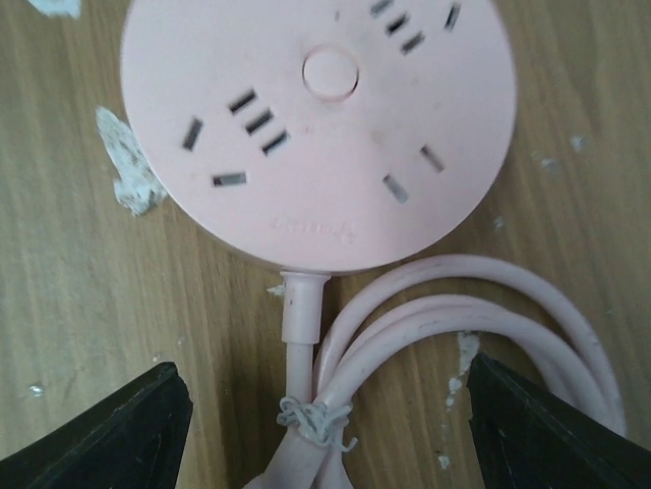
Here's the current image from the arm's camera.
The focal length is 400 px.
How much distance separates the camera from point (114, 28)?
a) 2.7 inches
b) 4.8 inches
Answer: b)
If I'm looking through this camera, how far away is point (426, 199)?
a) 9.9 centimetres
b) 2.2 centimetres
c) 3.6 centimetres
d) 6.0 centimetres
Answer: a)
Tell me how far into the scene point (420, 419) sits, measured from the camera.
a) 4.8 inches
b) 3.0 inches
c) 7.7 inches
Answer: a)
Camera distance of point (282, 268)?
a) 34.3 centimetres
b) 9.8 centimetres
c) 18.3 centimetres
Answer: b)
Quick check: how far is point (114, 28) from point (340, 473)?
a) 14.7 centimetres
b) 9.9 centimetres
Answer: a)
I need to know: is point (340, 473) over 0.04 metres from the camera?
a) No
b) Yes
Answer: b)
